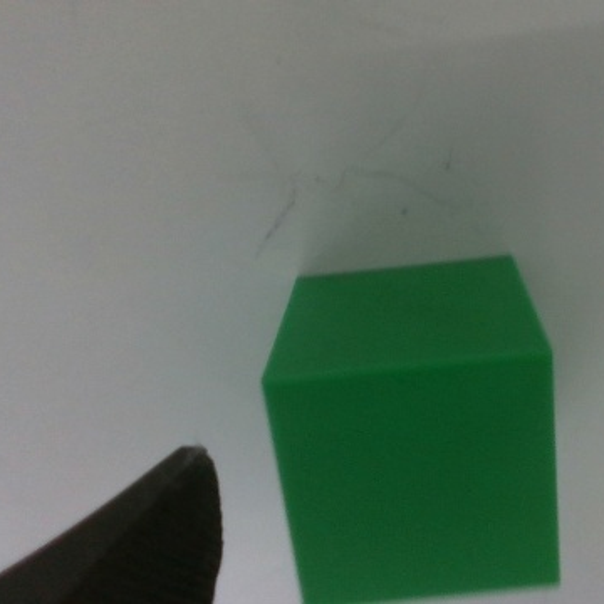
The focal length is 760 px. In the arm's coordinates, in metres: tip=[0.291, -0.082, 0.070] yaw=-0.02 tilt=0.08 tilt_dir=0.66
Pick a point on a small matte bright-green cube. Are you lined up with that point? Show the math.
Small matte bright-green cube: pixel (411, 426)
Going straight down, the gripper lands at: (440, 477)
Error right in the picture ≈ -0.004 m
Error up in the picture ≈ 0.010 m
Picture right, in the arm's axes = (cos(yaw), sin(yaw)) = (cos(-0.02), sin(-0.02)) = (1.000, -0.020)
Picture up, in the arm's axes = (-sin(yaw), cos(yaw)) = (0.020, 1.000)
Move = error right × picture right + error up × picture up = -0.004 × (1.000, -0.020) + 0.010 × (0.020, 1.000) = (-0.004, 0.010) m
Target = tip + move = (0.291, -0.082) + (-0.004, 0.010) = (0.287, -0.072) m
Length of the move = √((-0.004)² + 0.010²) = 0.011 m
Lined up (within 0.02 m)? 0.011 < 0.02, so yes
